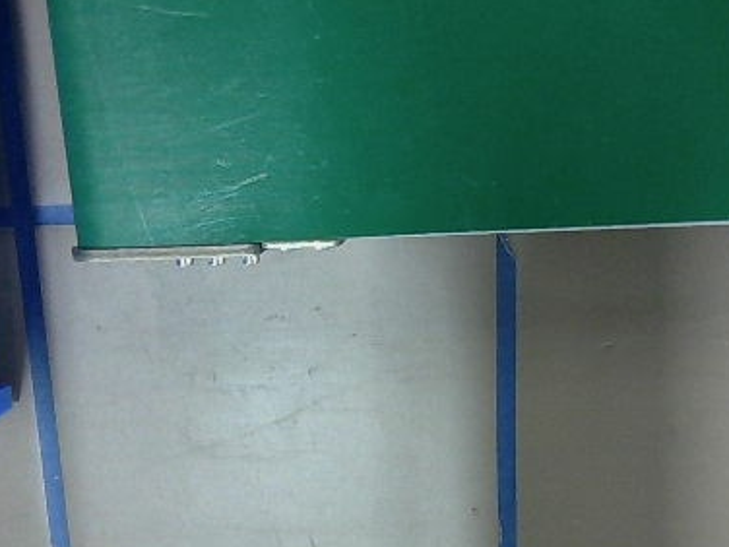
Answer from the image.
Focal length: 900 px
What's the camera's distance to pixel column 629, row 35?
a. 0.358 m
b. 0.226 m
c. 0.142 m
a
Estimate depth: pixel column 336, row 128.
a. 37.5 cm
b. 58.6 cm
a
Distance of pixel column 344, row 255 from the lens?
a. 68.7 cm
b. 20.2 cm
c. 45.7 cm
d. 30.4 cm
c
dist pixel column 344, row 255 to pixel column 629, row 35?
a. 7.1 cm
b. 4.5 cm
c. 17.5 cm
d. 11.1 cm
c
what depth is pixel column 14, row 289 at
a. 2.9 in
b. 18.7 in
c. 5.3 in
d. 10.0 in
b
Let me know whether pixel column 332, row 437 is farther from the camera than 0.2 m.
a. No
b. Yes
b
